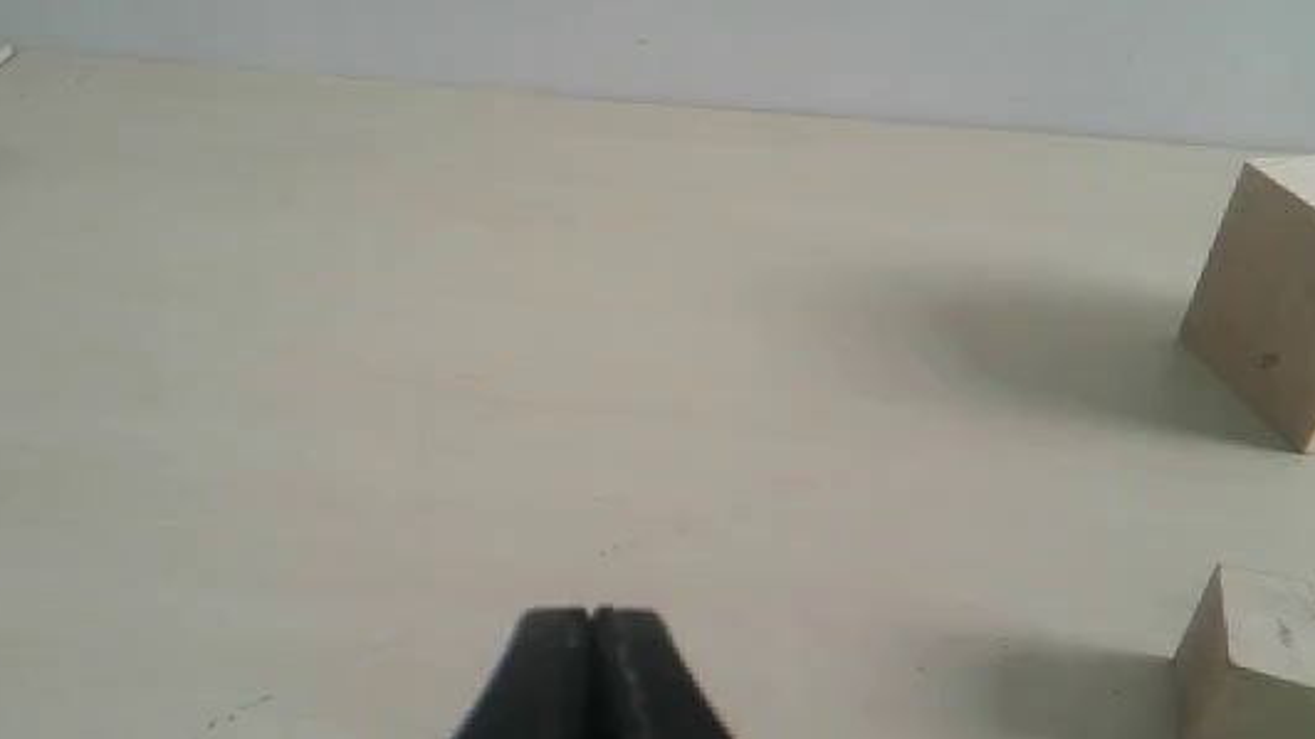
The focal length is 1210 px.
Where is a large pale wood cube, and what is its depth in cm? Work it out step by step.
Position in the image: (1281, 317)
Edges: (1282, 159), (1282, 433)
Size in the image = 433 - 159 = 274 px
Real size: about 10.0 cm
Depth = focal length * real size / size in the image = 1210 * 10.0 / 274 = 44.2 cm
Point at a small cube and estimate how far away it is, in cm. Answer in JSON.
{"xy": [1276, 658], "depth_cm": 30.6}
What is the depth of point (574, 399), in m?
0.445
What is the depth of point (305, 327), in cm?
47.5
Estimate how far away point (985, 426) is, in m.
0.442
